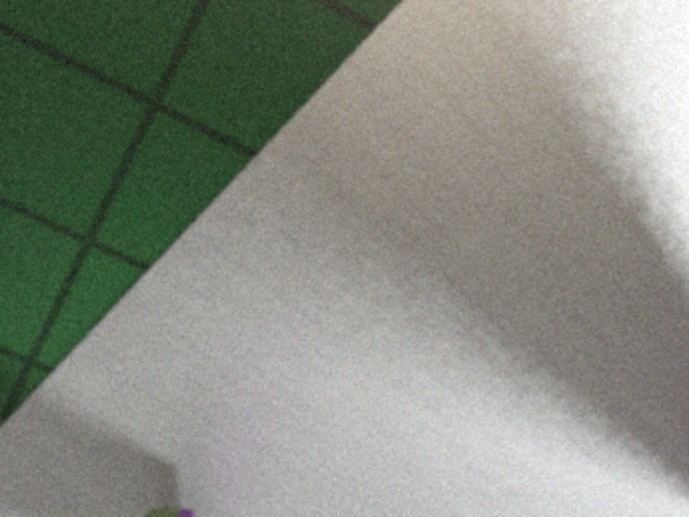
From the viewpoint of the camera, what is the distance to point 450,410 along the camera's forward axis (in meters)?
0.125

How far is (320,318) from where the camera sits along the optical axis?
4.72 inches

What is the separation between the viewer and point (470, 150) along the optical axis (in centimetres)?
11.1

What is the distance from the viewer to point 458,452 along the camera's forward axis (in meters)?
0.128

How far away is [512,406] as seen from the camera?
0.125m

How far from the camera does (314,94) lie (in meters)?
0.109

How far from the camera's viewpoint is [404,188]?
4.44 inches

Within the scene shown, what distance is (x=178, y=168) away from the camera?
0.113 m
